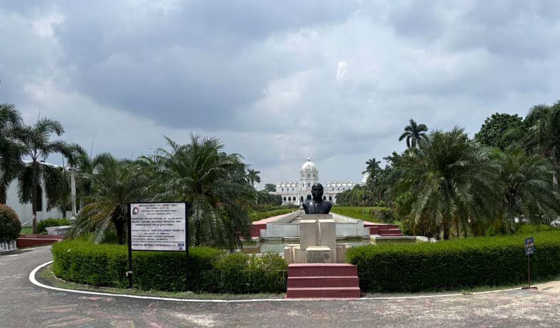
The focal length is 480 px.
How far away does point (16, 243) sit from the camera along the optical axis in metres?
26.4

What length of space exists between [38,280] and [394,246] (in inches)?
378

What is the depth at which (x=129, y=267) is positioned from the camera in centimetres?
1170

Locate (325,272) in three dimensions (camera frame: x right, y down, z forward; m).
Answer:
(1.06, 2.54, 11.16)

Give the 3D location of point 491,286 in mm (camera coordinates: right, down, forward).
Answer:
(5141, 2969, 11489)

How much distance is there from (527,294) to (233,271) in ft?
21.6

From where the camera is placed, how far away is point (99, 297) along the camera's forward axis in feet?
35.4

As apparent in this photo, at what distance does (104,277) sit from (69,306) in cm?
231

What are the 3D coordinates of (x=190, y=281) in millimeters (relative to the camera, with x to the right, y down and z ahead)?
(-2114, 2797, 11486)

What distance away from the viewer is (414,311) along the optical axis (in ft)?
29.5

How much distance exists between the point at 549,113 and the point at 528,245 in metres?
24.2

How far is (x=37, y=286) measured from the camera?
12.3m

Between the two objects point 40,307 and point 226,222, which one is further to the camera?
point 226,222

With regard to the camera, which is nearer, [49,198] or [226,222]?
[226,222]

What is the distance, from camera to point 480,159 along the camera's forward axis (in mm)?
16342

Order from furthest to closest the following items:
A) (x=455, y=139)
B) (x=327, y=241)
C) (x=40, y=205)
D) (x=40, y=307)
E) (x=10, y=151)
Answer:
(x=40, y=205) > (x=10, y=151) > (x=455, y=139) > (x=327, y=241) > (x=40, y=307)

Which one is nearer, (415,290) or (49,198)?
(415,290)

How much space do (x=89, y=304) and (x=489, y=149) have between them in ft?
47.5

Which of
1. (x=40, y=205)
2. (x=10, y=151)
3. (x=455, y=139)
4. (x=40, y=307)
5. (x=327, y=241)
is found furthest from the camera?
(x=40, y=205)

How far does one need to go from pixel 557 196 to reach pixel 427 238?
18.3 feet

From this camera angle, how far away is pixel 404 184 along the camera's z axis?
1760 cm

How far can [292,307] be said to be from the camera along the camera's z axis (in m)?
9.61

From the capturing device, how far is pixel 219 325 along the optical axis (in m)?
8.38
